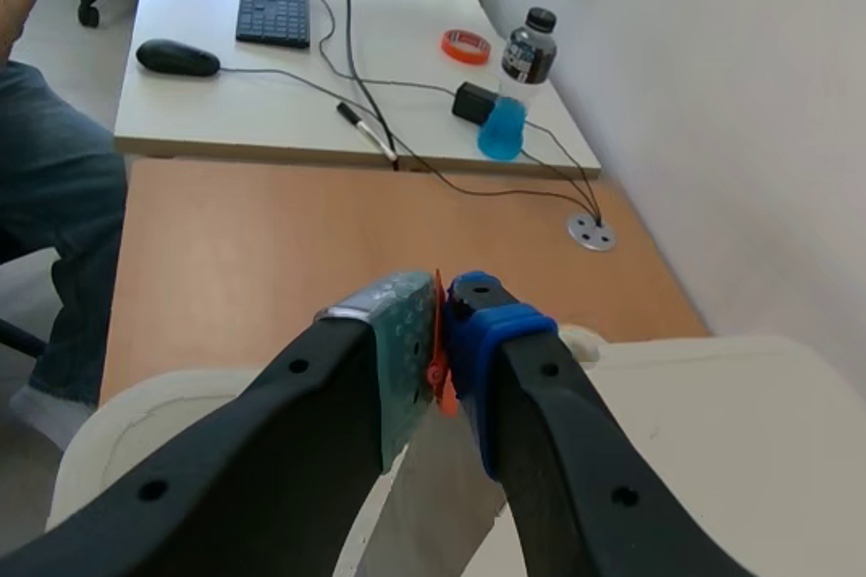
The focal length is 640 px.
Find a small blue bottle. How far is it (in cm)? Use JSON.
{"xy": [532, 50], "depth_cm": 83.3}
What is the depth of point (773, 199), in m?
0.74
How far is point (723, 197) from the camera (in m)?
0.82
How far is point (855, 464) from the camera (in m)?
0.45
